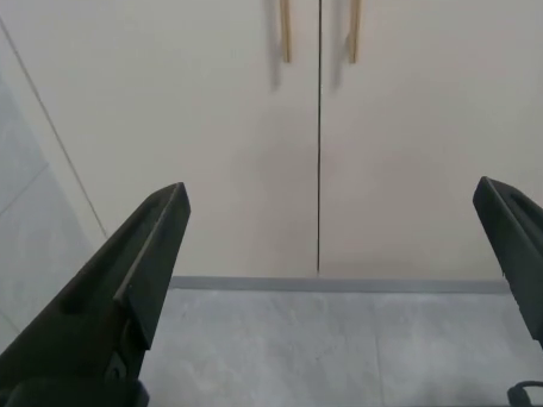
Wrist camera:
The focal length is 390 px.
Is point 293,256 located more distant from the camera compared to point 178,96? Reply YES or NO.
YES
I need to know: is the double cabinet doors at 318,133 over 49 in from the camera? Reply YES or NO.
NO
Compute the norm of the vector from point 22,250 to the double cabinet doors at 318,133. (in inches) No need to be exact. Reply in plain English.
Roughly 19 in in a straight line.
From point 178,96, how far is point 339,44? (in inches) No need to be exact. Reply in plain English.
It's about 9 in.
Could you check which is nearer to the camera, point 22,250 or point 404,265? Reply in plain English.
Point 22,250.
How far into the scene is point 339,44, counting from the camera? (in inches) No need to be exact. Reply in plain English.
Approximately 19 in.
